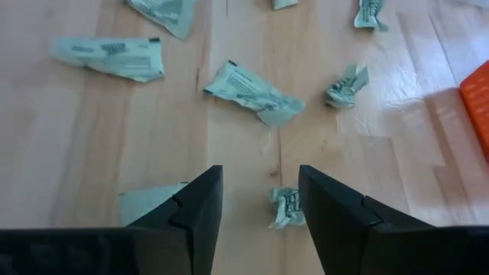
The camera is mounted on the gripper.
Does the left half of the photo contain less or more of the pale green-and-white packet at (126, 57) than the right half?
more
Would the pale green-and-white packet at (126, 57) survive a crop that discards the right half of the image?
yes
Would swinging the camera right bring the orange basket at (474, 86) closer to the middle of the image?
yes
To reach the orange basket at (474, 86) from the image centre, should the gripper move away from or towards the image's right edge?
towards
